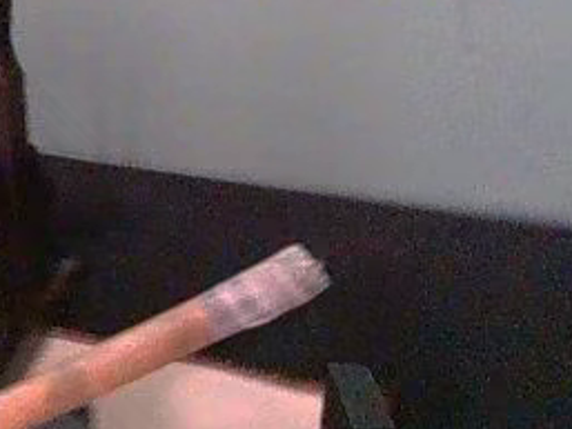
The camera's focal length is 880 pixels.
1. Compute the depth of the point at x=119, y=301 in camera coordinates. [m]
Its depth is about 0.41 metres.
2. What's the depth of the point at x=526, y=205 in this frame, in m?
0.49 metres or so.
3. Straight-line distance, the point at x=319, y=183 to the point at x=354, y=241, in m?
Approximately 0.06 metres.
